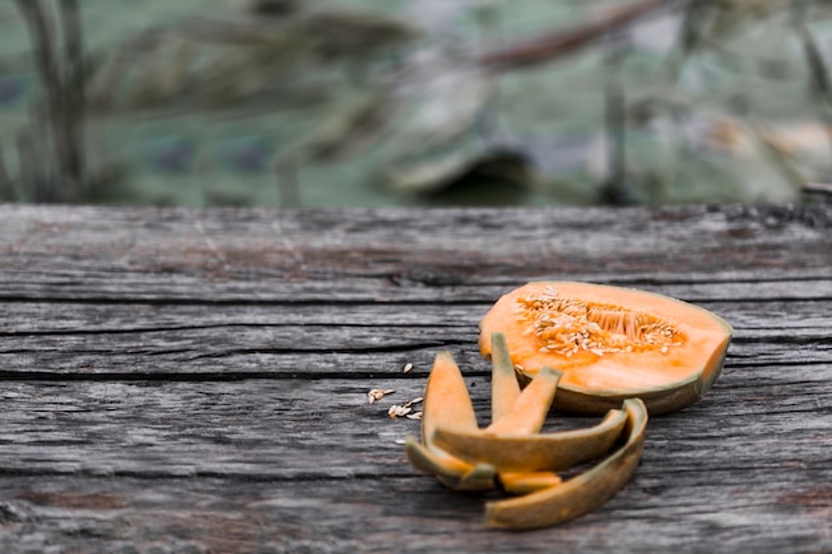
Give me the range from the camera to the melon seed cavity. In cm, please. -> 94.7 cm
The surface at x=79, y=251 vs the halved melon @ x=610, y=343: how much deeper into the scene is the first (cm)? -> 20.5 cm
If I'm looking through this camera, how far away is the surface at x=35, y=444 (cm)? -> 87.9 cm
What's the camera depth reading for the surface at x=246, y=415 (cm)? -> 90.8 cm
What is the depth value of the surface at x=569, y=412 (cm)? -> 90.0 cm
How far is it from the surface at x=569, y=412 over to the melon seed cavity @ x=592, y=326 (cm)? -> 7.1 cm
